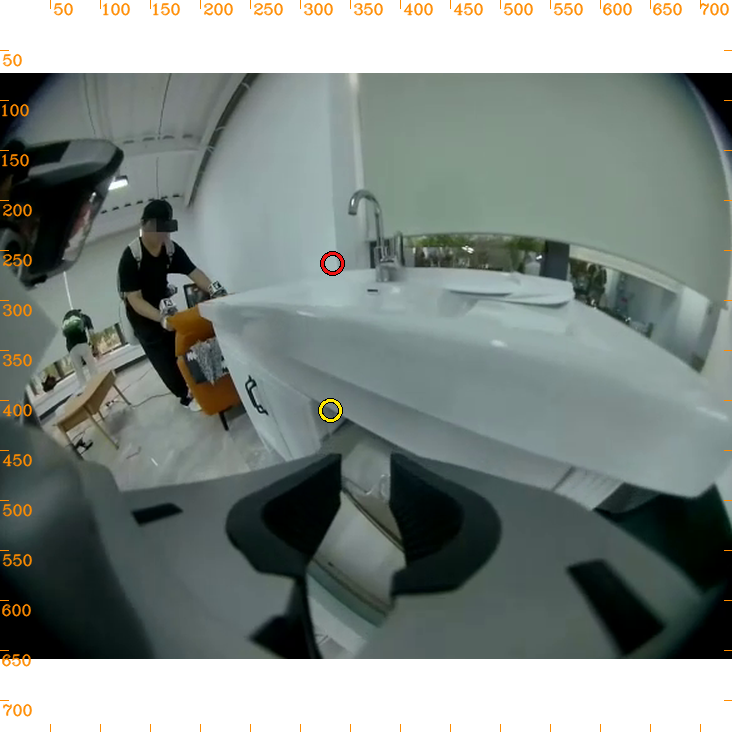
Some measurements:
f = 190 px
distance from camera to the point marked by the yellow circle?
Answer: That's 296mm.
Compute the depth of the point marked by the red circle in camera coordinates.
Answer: Approximately 723mm.
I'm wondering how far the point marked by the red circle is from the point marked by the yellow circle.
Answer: roughly 661mm
